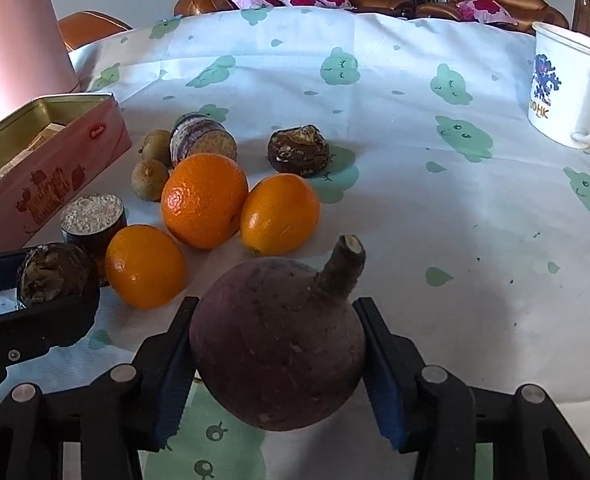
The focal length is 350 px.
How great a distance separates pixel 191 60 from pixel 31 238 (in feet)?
0.974

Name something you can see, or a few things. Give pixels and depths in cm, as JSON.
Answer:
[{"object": "stubby stem", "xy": [341, 268], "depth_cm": 8.4}, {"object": "oranges", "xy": [204, 199], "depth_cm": 15.3}]

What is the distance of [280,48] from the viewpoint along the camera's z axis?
369mm

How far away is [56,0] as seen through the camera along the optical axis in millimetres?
1534

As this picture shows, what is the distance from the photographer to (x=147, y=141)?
0.225m

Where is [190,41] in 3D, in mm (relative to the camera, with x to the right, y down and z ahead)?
(-134, -256, 388)

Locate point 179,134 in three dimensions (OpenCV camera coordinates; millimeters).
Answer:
(-73, -66, 206)

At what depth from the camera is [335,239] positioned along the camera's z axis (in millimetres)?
179

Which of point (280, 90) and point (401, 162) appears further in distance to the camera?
point (280, 90)

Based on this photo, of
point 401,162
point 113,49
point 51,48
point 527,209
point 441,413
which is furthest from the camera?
point 113,49

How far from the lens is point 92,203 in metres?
0.159

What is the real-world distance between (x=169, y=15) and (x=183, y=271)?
286.0 centimetres

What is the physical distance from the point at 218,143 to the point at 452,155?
0.160 meters

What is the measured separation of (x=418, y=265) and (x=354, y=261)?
0.093m

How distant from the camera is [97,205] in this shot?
0.159m

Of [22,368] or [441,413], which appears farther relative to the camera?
[22,368]

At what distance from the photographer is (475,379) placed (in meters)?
0.120

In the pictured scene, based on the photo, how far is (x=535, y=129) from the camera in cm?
26.1
